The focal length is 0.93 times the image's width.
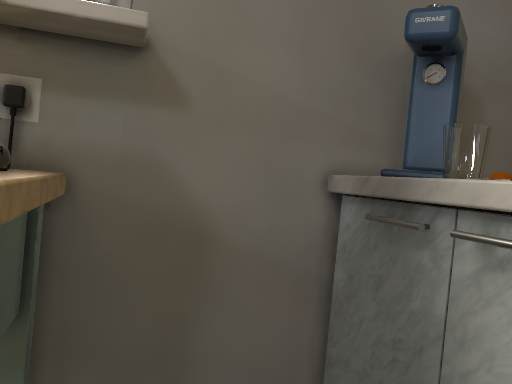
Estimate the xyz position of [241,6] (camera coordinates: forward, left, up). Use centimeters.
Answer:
(99.0, 3.0, 38.4)

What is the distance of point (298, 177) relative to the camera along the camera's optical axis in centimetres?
104.4

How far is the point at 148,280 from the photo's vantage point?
964mm

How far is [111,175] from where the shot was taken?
0.935m

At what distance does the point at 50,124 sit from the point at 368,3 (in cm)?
72.4

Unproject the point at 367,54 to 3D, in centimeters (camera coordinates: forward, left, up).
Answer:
(107.6, -25.1, 30.9)

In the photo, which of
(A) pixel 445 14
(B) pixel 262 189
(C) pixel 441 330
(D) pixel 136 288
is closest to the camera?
(C) pixel 441 330

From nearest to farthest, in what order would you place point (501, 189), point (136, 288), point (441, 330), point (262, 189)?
point (501, 189)
point (441, 330)
point (136, 288)
point (262, 189)

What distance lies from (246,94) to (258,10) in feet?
0.582

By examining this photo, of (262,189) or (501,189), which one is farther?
(262,189)

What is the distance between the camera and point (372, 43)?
42.44 inches

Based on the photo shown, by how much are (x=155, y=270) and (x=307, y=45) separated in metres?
0.574

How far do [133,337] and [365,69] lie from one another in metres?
0.761

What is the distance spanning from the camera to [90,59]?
91.4 centimetres

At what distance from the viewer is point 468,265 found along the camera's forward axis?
0.655 meters

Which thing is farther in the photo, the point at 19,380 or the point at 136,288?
the point at 136,288

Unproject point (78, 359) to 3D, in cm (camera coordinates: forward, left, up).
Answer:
(93.4, 34.7, -32.7)

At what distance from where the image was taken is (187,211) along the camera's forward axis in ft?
3.214

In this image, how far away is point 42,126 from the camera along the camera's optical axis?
89.6 centimetres

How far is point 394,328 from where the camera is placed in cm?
80.8

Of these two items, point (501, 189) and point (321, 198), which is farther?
point (321, 198)

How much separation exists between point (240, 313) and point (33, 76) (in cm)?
62.2

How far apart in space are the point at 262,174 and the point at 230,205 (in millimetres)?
96
